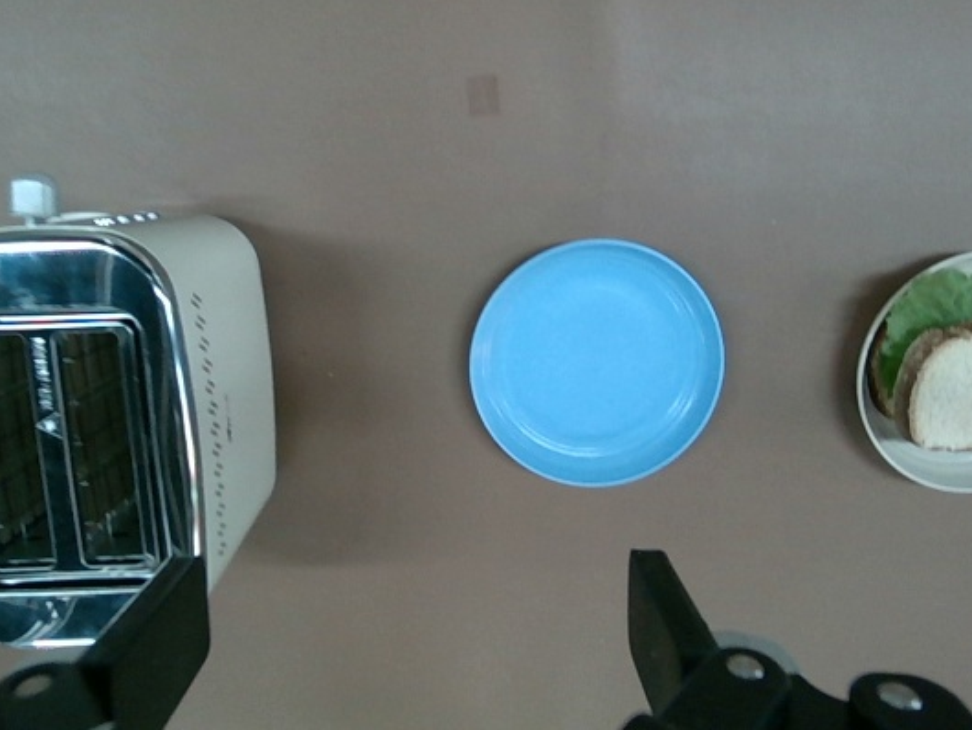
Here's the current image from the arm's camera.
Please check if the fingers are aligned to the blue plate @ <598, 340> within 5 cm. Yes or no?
No.
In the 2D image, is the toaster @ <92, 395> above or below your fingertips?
In the 2D image, the toaster @ <92, 395> is above the fingertips.
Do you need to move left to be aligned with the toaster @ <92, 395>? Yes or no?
Yes.
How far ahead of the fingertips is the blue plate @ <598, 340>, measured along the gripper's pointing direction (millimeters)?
Still 401 mm.
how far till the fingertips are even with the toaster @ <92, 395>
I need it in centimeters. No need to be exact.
I'd say 25 cm.
